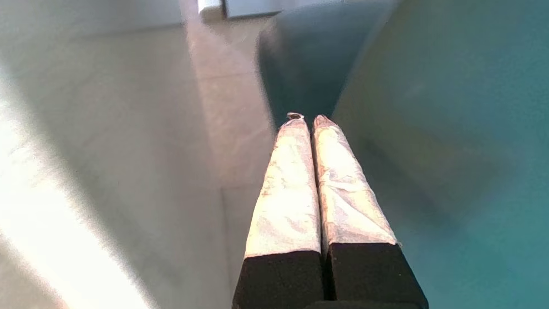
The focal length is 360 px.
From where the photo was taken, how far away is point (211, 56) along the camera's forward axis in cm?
164.6

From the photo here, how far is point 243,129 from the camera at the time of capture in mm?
1275

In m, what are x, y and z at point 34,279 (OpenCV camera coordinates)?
(-0.587, 0.305, 0.881)

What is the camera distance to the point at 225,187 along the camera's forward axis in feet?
3.54

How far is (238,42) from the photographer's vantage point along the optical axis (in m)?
1.75

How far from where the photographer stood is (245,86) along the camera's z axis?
4.831 ft

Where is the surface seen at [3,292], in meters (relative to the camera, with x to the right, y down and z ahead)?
(-0.646, 0.328, 0.861)

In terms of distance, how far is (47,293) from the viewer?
0.85 metres

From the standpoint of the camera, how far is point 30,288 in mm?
866

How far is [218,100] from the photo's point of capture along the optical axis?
1402mm

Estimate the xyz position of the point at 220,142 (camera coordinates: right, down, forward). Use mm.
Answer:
(-181, -42, 1231)

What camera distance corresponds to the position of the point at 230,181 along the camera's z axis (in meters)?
1.10
